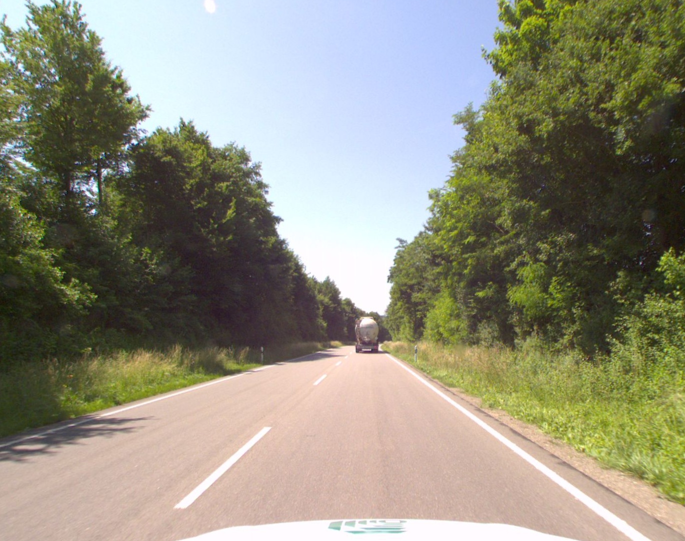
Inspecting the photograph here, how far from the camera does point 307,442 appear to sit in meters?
6.92

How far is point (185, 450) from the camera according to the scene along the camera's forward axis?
6.59m

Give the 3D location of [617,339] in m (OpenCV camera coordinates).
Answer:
(8.11, 2.01, 13.84)

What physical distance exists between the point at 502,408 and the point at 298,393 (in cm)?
565

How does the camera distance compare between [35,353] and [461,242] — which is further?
[461,242]

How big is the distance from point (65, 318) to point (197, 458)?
52.5 feet

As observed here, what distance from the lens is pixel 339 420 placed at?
8.72 meters

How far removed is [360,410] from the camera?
997 centimetres

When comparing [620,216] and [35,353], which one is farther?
[35,353]

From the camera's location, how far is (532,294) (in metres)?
18.1

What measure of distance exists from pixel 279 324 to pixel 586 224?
4576 centimetres

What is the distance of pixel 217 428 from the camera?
27.0ft

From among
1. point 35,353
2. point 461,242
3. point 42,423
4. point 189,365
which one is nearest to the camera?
point 42,423

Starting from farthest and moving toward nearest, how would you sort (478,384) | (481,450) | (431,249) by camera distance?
1. (431,249)
2. (478,384)
3. (481,450)

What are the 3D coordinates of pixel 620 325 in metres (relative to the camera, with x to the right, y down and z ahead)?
(7.62, 1.50, 12.92)

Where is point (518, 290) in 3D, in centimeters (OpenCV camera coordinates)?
(723, 86, 1966)

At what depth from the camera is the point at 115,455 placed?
21.2 feet

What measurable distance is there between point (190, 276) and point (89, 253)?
28.0 ft

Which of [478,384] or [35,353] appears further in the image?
[35,353]

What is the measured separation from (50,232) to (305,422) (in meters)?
17.7

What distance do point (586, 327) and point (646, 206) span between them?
4.07m

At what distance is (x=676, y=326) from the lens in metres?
10.5

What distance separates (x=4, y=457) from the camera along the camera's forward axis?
255 inches
